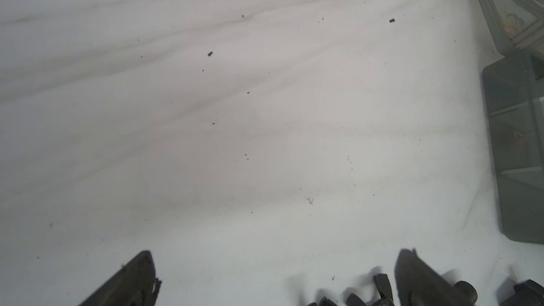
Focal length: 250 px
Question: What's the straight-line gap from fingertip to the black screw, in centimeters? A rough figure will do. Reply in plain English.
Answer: Around 27 centimetres to the black screw.

